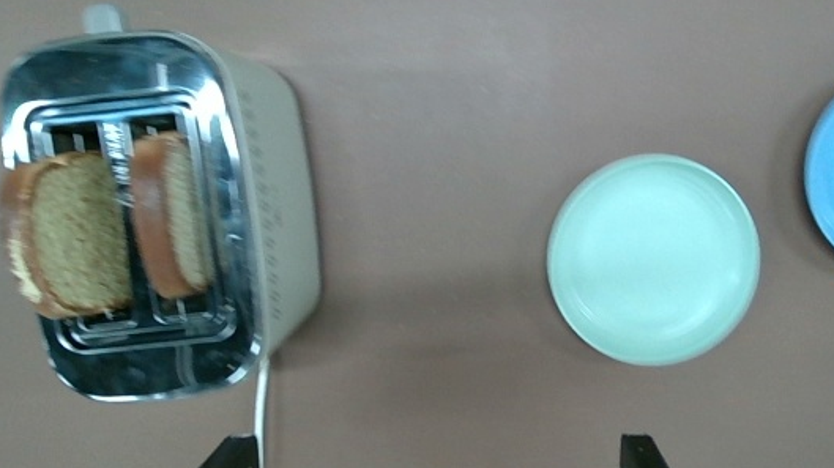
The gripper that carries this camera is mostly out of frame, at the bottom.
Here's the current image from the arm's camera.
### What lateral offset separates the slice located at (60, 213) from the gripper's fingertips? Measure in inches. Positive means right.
-10.0

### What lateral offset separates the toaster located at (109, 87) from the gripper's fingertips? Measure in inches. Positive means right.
-9.1

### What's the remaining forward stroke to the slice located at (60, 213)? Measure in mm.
220

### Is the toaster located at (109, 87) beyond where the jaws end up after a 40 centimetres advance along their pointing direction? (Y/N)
N.

